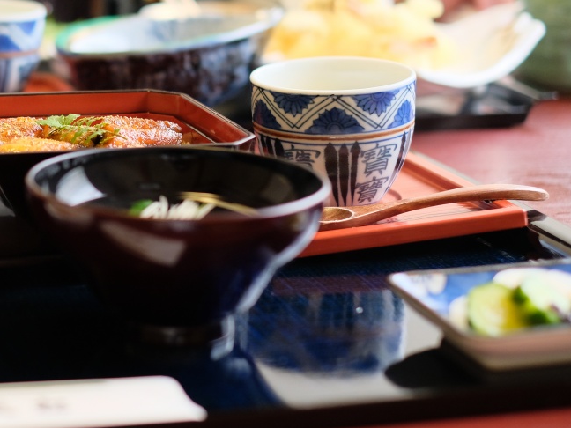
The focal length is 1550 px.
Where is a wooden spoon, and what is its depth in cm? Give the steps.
Position in the image: (415, 203)
Edges: (320, 221), (545, 191)
Span in the image = √((545 − 320)² + (221 − 191)²) = 227 px
Real span ≈ 10.8 cm
Distance = focal length × real span ÷ span in the image = 1550 × 10.8 ÷ 227 = 73.7 cm
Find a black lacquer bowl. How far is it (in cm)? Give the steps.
Position in the image: (175, 248)
Edges: (34, 218), (313, 235)
Span in the image = √((313 − 34)² + (235 − 218)²) = 280 px
Real span ≈ 11.0 cm
Distance = focal length × real span ÷ span in the image = 1550 × 11.0 ÷ 280 = 60.9 cm
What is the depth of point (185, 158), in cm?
66.2
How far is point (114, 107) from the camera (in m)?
0.781
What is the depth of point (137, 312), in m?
0.619
